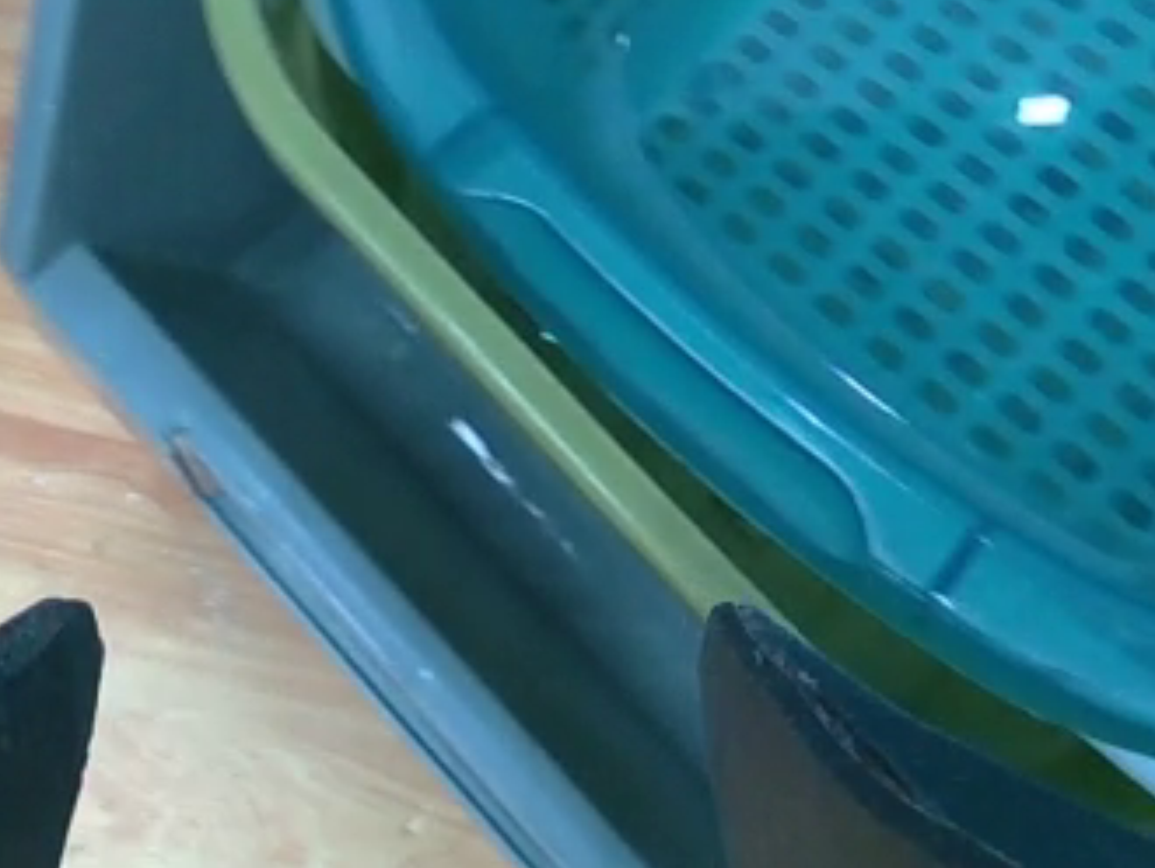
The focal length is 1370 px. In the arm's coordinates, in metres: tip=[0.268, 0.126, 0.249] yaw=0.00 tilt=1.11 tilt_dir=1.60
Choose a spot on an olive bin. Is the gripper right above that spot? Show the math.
Olive bin: pixel (498, 383)
Where the gripper would land: (471, 720)
Gap right in the picture ~ 0.010 m
Gap up in the picture ~ 0.048 m
Picture right, in the arm's axes = (cos(yaw), sin(yaw)) = (cos(0.00), sin(0.00)) = (1.000, 0.000)
Picture up, in the arm's axes = (-sin(yaw), cos(yaw)) = (0.000, 1.000)
Move = gap right * picture right + gap up * picture up = 0.010 * (1.000, 0.000) + 0.048 * (0.000, 1.000) = (0.010, 0.048) m
New position = tip + move = (0.268, 0.126) + (0.010, 0.048) = (0.278, 0.174) m
Length of the move = sqrt(0.010**2 + 0.048**2) = 0.049 m
Lined up (within 0.02 m)? 0.049 >= 0.02, so no
